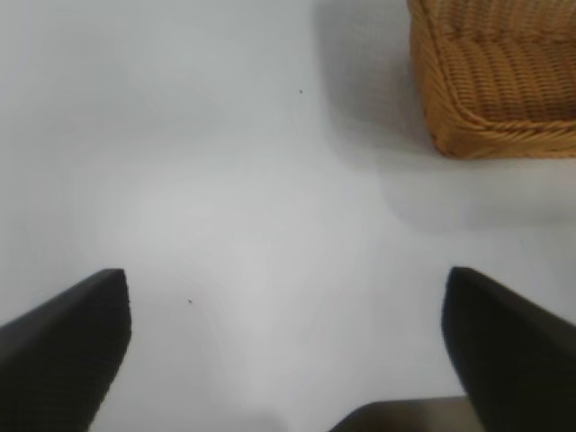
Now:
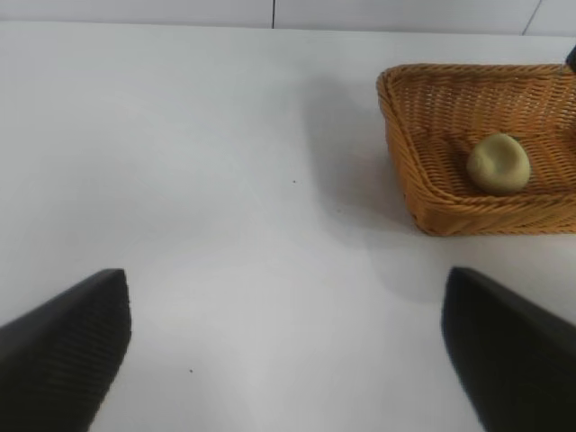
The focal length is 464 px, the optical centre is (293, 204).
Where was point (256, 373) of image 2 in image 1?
[257, 304]
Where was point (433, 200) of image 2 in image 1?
[460, 125]
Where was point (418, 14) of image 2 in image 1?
out of view
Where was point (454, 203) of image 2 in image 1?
[484, 129]
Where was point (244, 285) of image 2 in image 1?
[244, 211]
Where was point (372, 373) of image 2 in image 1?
[377, 306]
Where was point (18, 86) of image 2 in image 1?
out of view
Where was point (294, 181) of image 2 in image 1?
[301, 90]
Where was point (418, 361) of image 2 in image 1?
[425, 294]
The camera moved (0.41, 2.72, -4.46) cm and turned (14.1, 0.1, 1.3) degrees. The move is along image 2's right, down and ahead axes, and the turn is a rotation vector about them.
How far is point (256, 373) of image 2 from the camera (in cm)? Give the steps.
Same point in image 1: (257, 304)
Lens distortion: small
With the camera's turn undone = (257, 304) rotated by (-14.1, -0.1, -1.3) degrees = (257, 434)
Shift in y = 434 - 373 = 61 px
Pixels from centre = 434 - 204 = 230 px
Depth = (focal length * move down - pixels from centre * move ahead) / shift = (464 * 2.72 - 230 * (-4.46)) / 61 = (1262.08 - (-1025.8)) / 61 = 2287.88 / 61 = 37.5 cm
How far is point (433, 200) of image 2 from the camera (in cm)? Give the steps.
Same point in image 1: (460, 125)
Lens distortion: small
With the camera's turn undone = (460, 125) rotated by (-14.1, -0.1, -1.3) degrees = (457, 236)
Shift in y = 236 - 200 = 36 px
Pixels from centre = 236 - 204 = 32 px
Depth = (focal length * move down - pixels from centre * move ahead) / shift = (464 * 2.72 - 32 * (-4.46)) / 36 = (1262.08 - (-142.72)) / 36 = 1404.8 / 36 = 39.0 cm
